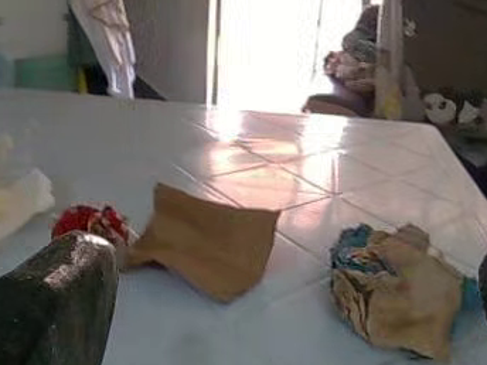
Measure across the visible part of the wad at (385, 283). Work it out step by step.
True span ~ 8.1 cm
Endpoints: (330, 270), (463, 302)
Span in the image = sqrt((463 - 330)**2 + (302 - 270)**2) = 137 px
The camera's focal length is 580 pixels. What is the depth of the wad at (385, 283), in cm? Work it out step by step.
Depth = focal length * true span / span in the image = 580 * 8.1 / 137 = 34.3 cm
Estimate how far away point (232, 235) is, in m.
0.414
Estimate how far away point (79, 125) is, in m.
0.809
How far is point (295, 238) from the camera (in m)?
0.471
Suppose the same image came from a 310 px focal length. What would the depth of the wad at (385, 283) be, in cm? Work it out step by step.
Depth = focal length * true span / span in the image = 310 * 8.1 / 137 = 18.3 cm
